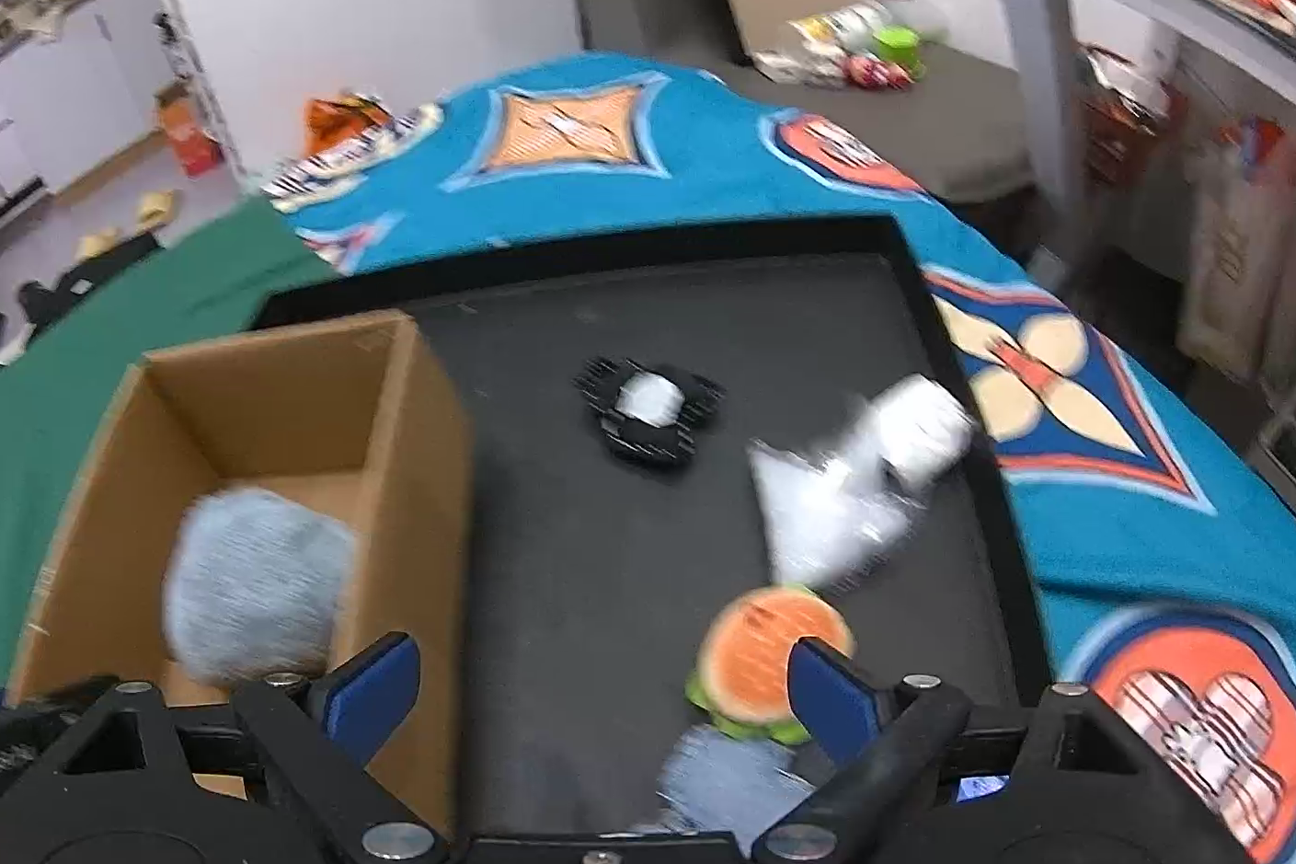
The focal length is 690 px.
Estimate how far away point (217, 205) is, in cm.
152.7
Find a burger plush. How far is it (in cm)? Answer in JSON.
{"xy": [767, 654], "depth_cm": 23.2}
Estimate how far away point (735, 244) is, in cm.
37.8
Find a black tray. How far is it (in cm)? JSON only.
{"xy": [583, 535], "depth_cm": 30.7}
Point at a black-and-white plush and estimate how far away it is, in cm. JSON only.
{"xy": [648, 415], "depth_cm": 31.5}
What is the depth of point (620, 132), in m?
0.525
